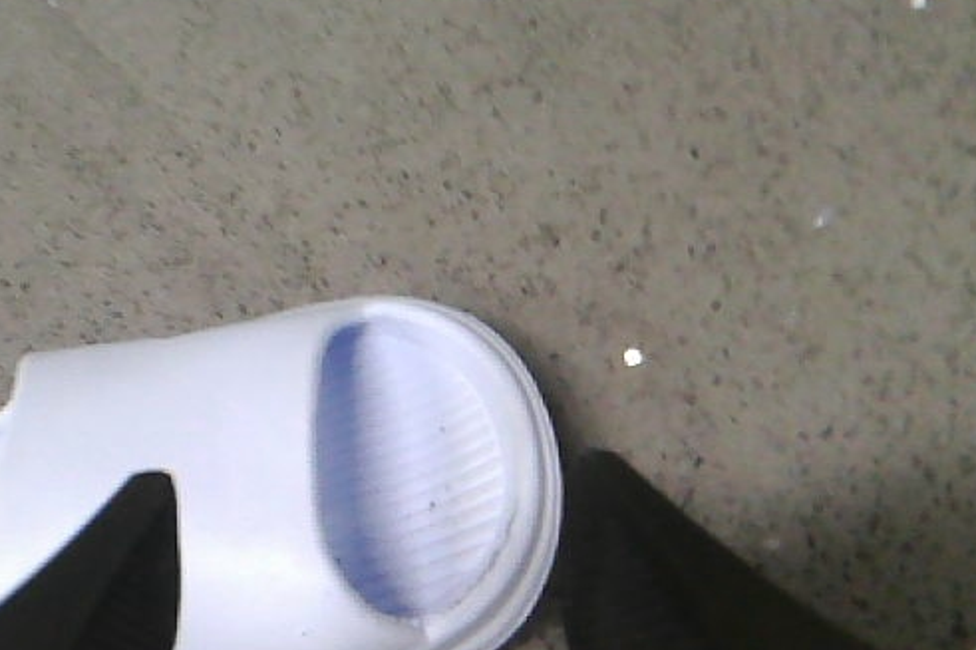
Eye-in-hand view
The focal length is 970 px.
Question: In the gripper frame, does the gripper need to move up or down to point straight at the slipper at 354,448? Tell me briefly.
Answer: You'd move down.

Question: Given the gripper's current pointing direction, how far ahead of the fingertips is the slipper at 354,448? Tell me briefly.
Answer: Around 0.106 m forward.

